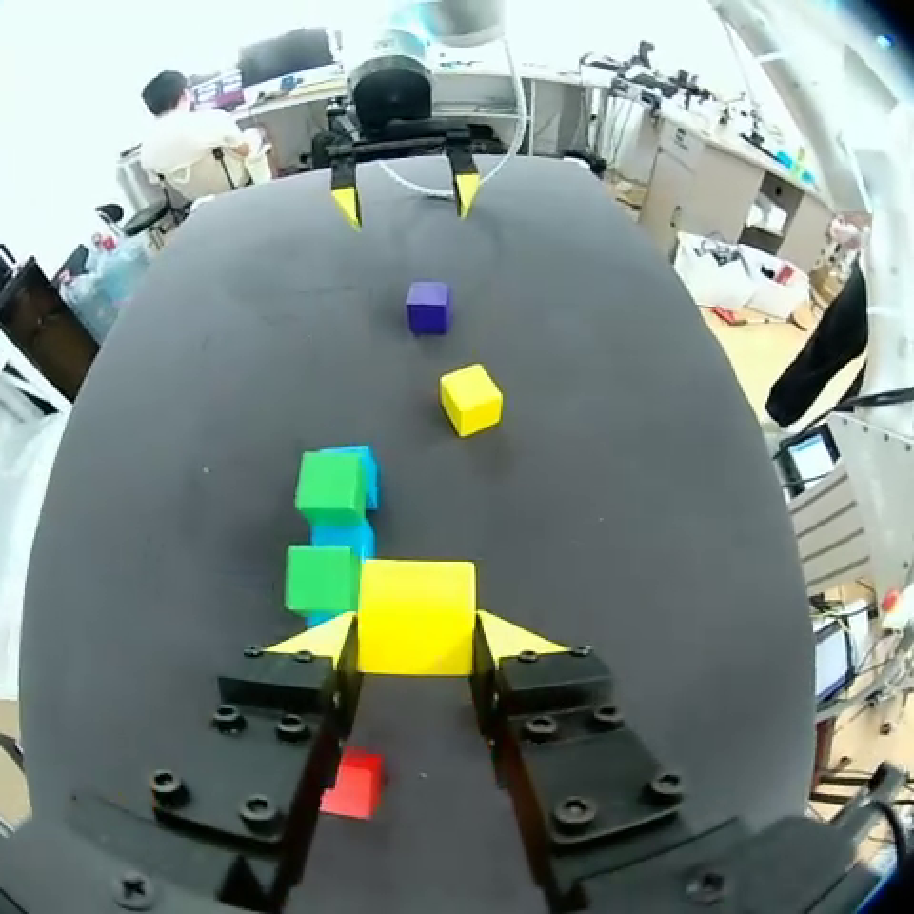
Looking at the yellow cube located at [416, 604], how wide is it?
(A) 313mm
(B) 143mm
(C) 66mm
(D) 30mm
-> (D)
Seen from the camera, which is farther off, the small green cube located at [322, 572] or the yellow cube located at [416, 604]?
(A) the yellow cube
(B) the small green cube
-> (B)
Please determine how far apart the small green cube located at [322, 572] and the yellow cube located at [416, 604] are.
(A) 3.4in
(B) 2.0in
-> (A)
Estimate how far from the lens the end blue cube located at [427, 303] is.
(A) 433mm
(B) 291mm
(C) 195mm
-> (B)
